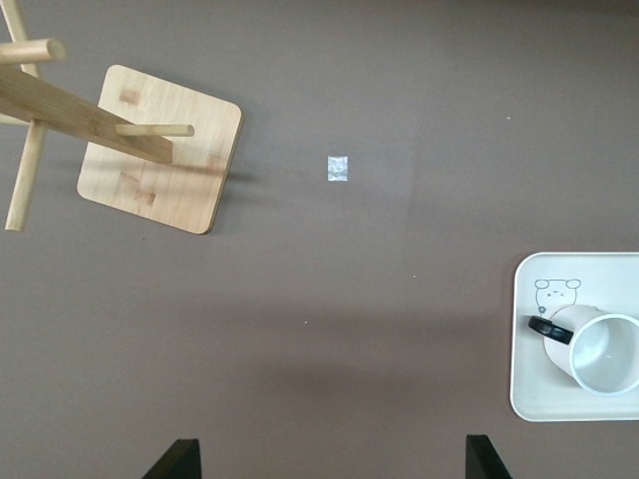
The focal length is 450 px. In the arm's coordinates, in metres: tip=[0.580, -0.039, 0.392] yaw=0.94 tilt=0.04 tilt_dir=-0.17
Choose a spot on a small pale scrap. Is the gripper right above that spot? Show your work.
Small pale scrap: at (335, 162)
Spot straight below the gripper: (350, 287)
Offset right in the image ≈ -0.013 m
Offset up in the image ≈ 0.152 m
Image right, in the arm's axes = (cos(yaw), sin(yaw)) = (cos(0.94), sin(0.94)) = (0.590, 0.808)
Image up, in the arm's axes = (-sin(yaw), cos(yaw)) = (-0.808, 0.590)
Move = offset right × image right + offset up × image up = -0.013 × (0.590, 0.808) + 0.152 × (-0.808, 0.590) = (-0.130, 0.079) m
Target = tip + move = (0.580, -0.039) + (-0.130, 0.079) = (0.450, 0.040) m
Distance to move = √((-0.130)² + 0.079²) = 0.152 m
Lined up (within 0.02 m)? 0.152 ≥ 0.02, so no
